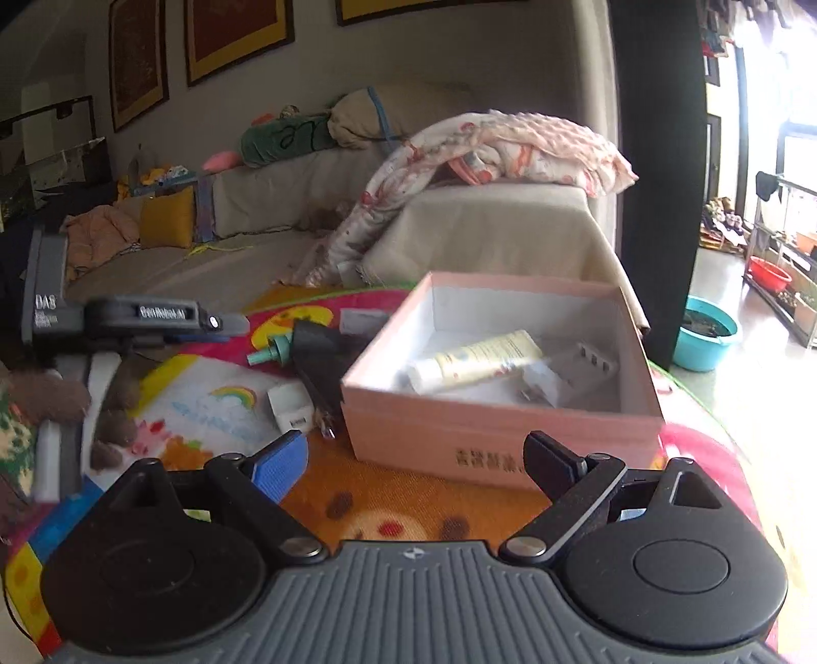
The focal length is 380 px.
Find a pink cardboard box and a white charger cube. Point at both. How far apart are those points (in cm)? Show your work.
Pink cardboard box: at (489, 440), depth ~ 20.9 cm
White charger cube: at (290, 409), depth ~ 29.4 cm
Gap in the image plane ~ 14.2 cm
Depth gap = 29.4 - 20.9 = 8.5 cm
Straight-line distance = sqrt(gap in the image plane**2 + depth gap**2) = sqrt(14.2**2 + 8.5**2) = 16.5 cm
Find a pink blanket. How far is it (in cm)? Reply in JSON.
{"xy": [511, 142], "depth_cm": 44.3}
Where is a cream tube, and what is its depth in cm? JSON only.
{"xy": [485, 357], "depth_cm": 33.3}
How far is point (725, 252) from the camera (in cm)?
220.7
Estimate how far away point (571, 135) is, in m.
0.44
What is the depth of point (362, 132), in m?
1.01
